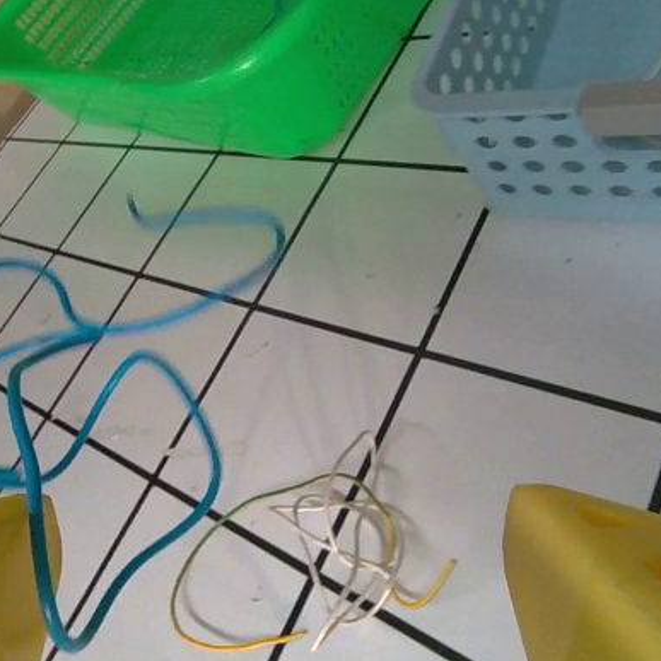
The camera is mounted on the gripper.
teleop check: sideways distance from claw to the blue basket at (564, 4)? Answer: Right 6.2 in
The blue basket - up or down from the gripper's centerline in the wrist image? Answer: Up
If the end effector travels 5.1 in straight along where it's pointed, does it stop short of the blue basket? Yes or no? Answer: Yes
